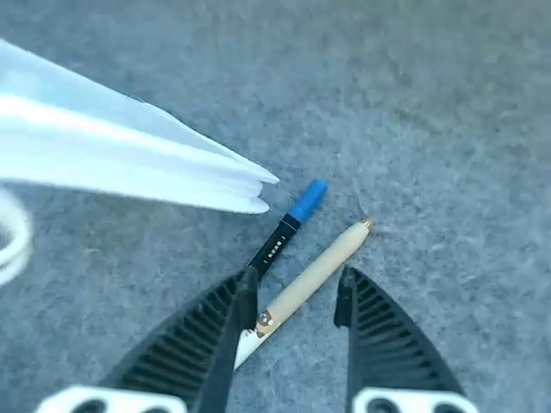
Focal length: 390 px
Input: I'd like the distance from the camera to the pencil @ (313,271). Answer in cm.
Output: 18.8 centimetres, roughly.
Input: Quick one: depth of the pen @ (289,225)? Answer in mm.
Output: Roughly 199 millimetres.
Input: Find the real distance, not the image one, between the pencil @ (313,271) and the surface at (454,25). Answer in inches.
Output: Straight line: 6.7 inches.
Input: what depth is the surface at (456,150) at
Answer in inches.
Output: The depth is 8.0 inches.
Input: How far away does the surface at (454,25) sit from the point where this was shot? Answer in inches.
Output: It's about 9.1 inches away.
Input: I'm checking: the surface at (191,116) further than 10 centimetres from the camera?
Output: Yep
